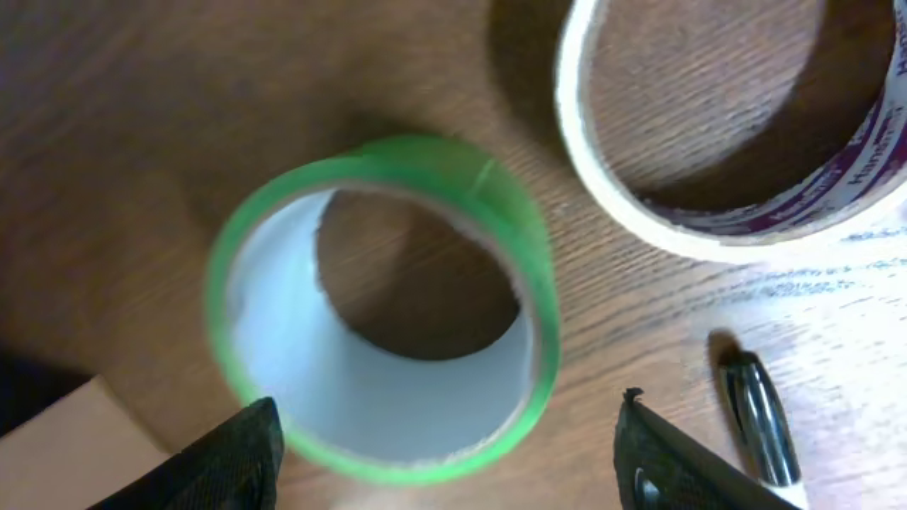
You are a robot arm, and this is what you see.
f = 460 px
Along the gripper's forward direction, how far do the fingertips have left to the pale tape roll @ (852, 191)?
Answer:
About 3.6 cm.
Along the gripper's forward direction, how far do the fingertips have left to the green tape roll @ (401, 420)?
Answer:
About 3.6 cm.
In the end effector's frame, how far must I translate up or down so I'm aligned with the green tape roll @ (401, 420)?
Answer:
Down: 3.5 cm.
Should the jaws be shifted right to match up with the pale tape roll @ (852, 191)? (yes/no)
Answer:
yes
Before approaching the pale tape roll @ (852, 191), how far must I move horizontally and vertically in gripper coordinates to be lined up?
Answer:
Right: 9.8 cm, then up: 3.9 cm.
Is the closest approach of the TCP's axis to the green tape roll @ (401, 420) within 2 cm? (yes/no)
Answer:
no
